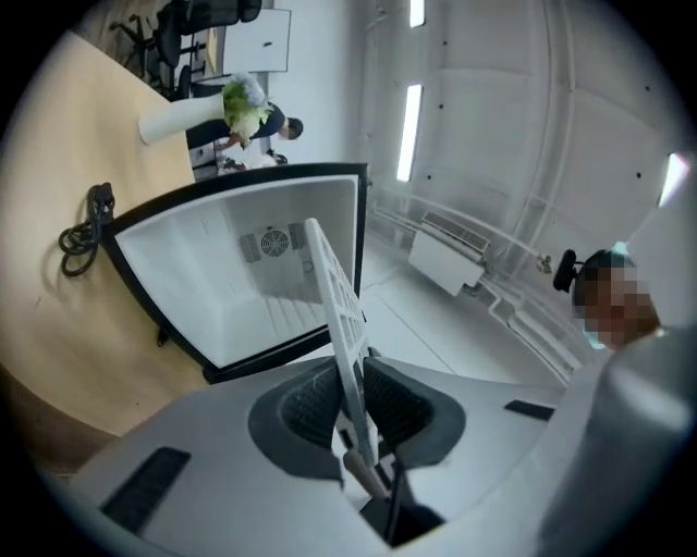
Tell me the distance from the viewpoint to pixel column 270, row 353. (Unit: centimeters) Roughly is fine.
39 centimeters

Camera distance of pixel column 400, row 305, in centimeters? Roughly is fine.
204 centimeters

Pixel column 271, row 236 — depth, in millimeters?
441 millimeters

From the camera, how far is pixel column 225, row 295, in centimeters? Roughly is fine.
45 centimeters

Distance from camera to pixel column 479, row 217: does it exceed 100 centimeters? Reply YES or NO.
YES

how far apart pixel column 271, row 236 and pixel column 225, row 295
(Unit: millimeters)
247 millimeters

